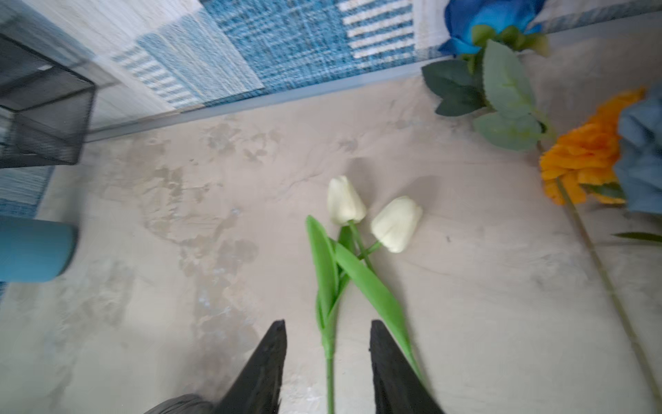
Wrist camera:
Input: Give your best guess for how wide the white tulip @ (394,223) is. Tell me briefly.
Output: The true width of the white tulip @ (394,223) is 4.1 cm.
Input: What is the distance between the camera and the white tulip @ (394,223)? Answer in a sentence.
Output: The picture puts the white tulip @ (394,223) at a depth of 19.1 cm.
Input: Who's closer to the camera, the leaf @ (511,134) or the orange bloom @ (580,160)? Answer in a sentence.
Output: Of the orange bloom @ (580,160) and the leaf @ (511,134), the one nearer the lens is the orange bloom.
